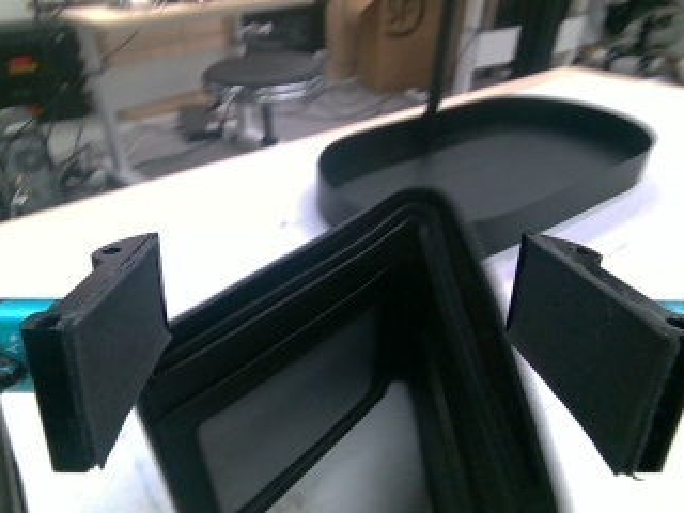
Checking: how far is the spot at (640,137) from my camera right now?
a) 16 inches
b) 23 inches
a
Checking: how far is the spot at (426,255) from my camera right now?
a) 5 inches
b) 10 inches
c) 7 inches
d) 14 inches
c
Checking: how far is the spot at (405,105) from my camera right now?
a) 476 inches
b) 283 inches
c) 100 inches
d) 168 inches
c
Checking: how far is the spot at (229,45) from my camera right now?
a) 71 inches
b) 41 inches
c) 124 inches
a
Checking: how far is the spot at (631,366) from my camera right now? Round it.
3 inches
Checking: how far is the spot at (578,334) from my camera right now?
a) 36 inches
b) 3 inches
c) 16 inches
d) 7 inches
b
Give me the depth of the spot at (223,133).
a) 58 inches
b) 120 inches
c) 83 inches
c
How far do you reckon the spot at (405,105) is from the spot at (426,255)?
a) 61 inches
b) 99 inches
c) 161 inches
b
